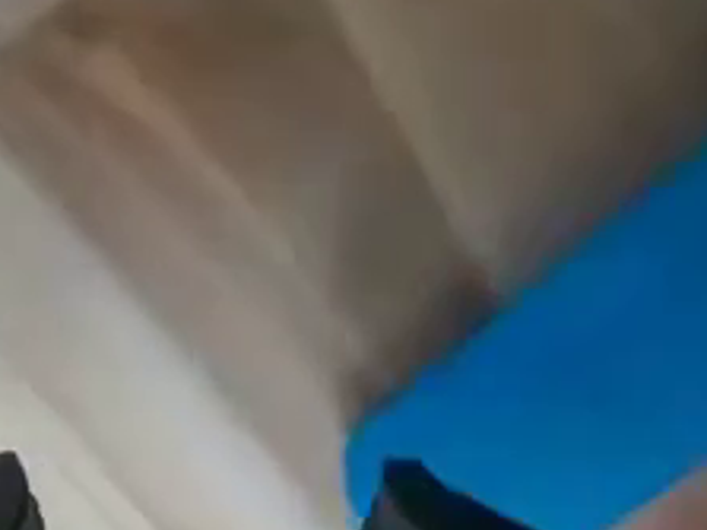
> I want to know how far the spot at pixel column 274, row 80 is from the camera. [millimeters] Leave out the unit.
113
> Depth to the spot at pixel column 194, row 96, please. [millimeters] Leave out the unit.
112
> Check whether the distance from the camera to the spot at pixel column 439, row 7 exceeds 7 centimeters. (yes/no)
Yes
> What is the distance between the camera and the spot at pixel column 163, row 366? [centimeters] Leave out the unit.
13
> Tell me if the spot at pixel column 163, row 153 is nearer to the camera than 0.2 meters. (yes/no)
Yes
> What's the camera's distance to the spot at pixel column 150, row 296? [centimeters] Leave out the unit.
12
